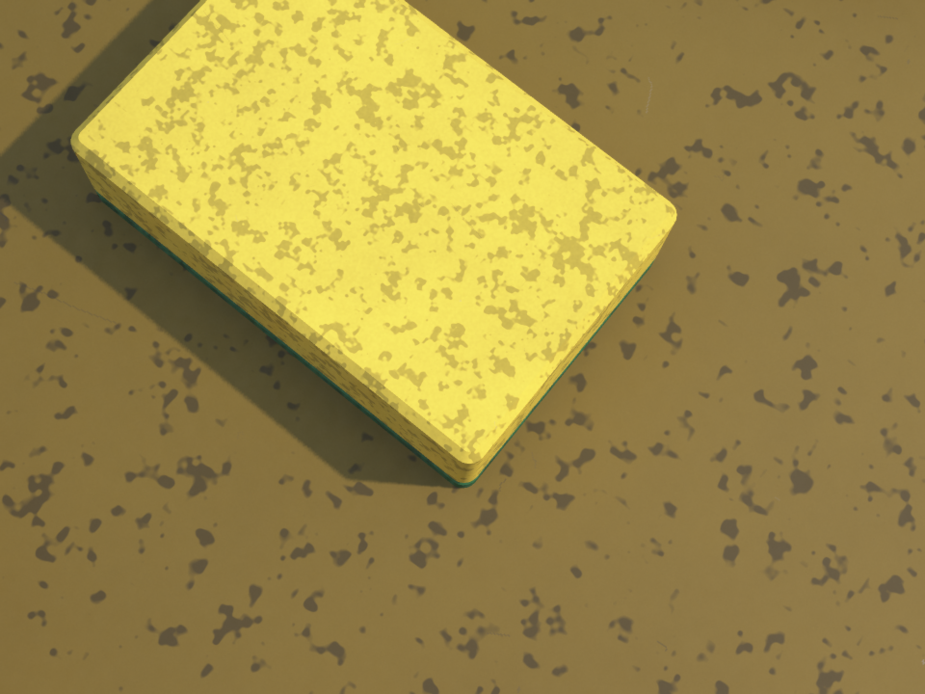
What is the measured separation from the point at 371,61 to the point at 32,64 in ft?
0.29

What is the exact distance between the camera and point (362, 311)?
0.31 metres

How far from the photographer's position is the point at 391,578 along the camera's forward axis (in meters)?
0.33

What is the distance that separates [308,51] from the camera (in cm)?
32.3

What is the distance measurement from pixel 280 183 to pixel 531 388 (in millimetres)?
68

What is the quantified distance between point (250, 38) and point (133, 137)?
0.110 feet

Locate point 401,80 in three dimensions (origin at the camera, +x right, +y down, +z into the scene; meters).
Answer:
(-0.013, -0.058, 0.322)

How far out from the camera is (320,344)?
30.7cm

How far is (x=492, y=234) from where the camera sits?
0.31 m

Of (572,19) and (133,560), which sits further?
(572,19)

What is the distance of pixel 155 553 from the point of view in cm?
32.6

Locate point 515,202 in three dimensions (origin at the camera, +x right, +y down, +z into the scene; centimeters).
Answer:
(1.1, -3.1, 31.6)

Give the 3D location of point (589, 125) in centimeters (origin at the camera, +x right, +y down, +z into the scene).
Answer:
(3.0, -5.3, 35.7)

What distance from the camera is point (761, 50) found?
14.33 inches

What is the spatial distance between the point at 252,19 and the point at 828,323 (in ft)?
0.48

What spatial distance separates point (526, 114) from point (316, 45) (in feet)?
0.16

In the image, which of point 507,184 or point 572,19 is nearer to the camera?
point 507,184

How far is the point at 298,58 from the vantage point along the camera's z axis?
32.2 centimetres

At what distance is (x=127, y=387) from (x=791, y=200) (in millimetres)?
161

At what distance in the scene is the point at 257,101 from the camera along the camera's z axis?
319 millimetres
